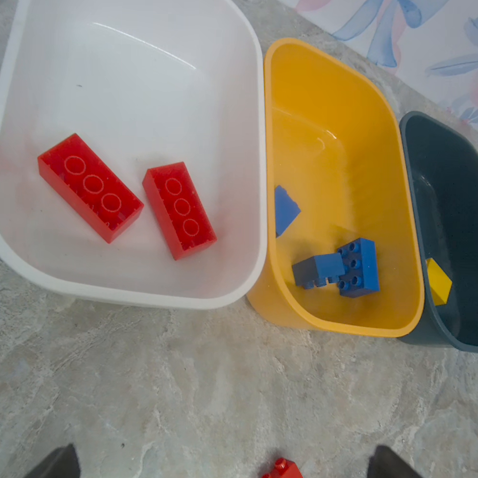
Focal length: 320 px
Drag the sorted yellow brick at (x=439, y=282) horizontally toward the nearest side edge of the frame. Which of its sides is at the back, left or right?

left

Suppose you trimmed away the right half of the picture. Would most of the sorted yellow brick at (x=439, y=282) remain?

no

